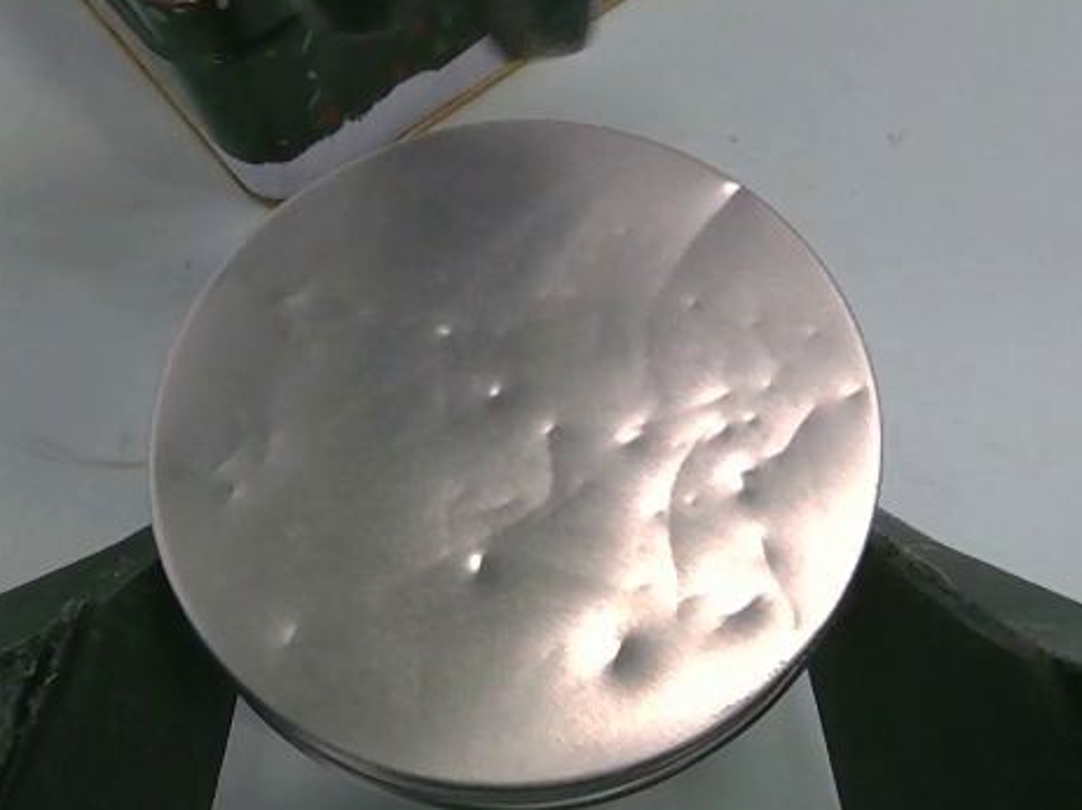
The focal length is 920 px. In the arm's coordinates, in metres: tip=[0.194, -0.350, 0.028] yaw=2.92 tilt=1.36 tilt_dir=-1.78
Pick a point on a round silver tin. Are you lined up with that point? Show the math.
Round silver tin: at (518, 445)
Spot straight below the gripper: (523, 502)
Error right in the image ≈ 0.004 m
Error up in the image ≈ -0.013 m (measured parallel to the ground, though from here the point appears above the landing spot)
Image right, in the arm's axes = (cos(yaw), sin(yaw)) = (cos(2.92), sin(2.92)) = (-0.976, 0.220)
Image up, in the arm's axes = (-sin(yaw), cos(yaw)) = (-0.220, -0.976)
Move = error right × image right + error up × image up = 0.004 × (-0.976, 0.220) + (-0.013) × (-0.220, -0.976) = (-0.001, 0.014) m
New position = tip + move = (0.194, -0.350) + (-0.001, 0.014) = (0.193, -0.336) m
Distance to move = √((-0.001)² + 0.014²) = 0.014 m
Lined up (within 0.02 m)? 0.014 < 0.02, so yes
